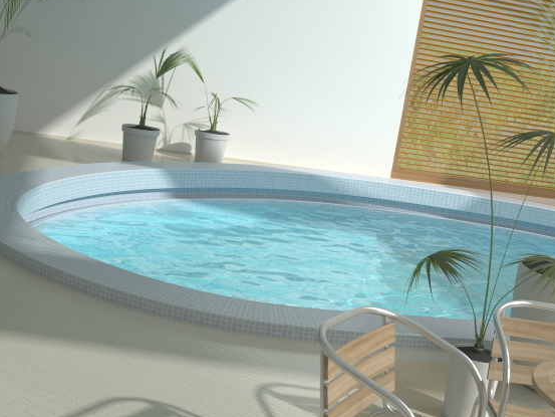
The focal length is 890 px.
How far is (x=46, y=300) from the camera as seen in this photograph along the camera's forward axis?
16.1 ft

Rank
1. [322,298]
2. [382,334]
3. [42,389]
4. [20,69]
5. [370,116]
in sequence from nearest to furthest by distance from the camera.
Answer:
[382,334] < [42,389] < [322,298] < [20,69] < [370,116]

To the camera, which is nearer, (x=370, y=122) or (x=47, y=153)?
(x=47, y=153)

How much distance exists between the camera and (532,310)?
4522 mm

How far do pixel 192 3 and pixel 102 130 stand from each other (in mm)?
1820

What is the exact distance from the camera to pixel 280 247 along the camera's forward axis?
803cm

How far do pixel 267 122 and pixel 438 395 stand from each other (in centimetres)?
695

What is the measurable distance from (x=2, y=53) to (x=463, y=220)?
5742 mm

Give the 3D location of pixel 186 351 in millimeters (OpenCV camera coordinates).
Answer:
(-454, 712, 4472)

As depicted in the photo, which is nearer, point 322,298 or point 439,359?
point 439,359

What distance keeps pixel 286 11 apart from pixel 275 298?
524 centimetres

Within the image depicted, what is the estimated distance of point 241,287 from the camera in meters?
6.61

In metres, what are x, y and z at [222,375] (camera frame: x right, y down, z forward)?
(-0.26, 0.79, 4.24)

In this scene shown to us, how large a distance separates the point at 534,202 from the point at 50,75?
6298 millimetres

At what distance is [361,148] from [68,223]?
4.71 m

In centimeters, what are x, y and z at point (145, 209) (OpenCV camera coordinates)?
(-128, 1, 870)

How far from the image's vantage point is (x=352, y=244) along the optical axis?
8618mm

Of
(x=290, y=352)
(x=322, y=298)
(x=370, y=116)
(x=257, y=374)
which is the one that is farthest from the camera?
(x=370, y=116)

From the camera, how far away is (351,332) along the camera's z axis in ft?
16.2

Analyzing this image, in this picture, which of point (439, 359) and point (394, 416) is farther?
point (439, 359)

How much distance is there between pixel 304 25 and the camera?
10825mm

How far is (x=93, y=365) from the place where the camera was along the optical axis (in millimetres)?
4127

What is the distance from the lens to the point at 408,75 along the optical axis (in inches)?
442
